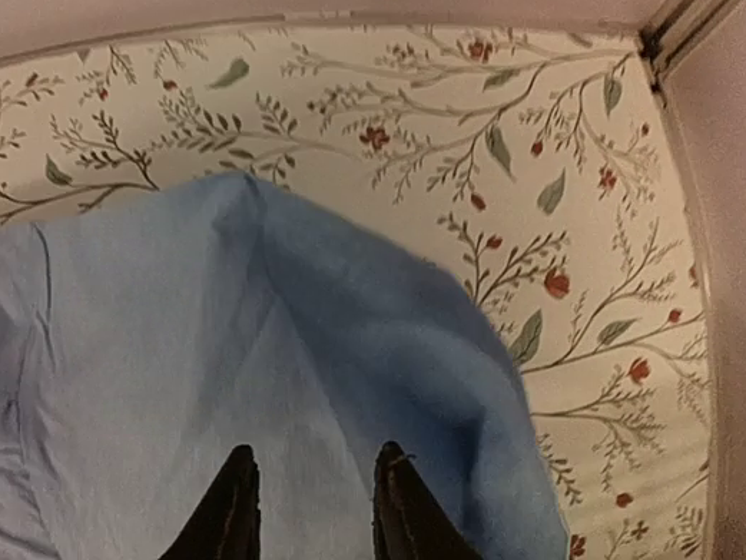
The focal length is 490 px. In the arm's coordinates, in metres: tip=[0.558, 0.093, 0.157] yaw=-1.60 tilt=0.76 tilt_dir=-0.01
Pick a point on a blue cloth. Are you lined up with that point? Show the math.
Blue cloth: at (56, 380)
Spot straight below the gripper: (321, 414)
Gap right in the image ≈ -0.139 m
Gap up in the image ≈ 0.012 m
Image right, in the arm's axes = (cos(yaw), sin(yaw)) = (cos(-1.60), sin(-1.60)) = (-0.029, -1.000)
Image up, in the arm's axes = (-sin(yaw), cos(yaw)) = (1.000, -0.029)
Move = gap right × image right + gap up × image up = -0.139 × (-0.029, -1.000) + 0.012 × (1.000, -0.029) = (0.016, 0.139) m
New position = tip + move = (0.558, 0.093) + (0.016, 0.139) = (0.574, 0.232) m
Distance to move = √(0.016² + 0.139²) = 0.140 m
Lined up (within 0.02 m)? 0.140 ≥ 0.02, so no
